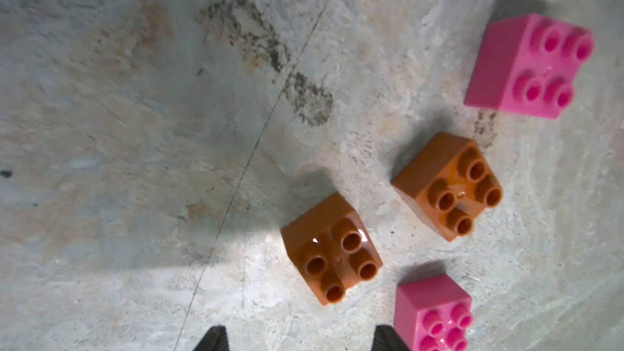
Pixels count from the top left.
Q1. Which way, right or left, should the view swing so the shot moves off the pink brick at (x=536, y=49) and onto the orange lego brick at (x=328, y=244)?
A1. left

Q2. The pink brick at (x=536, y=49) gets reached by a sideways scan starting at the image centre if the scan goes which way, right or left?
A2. right

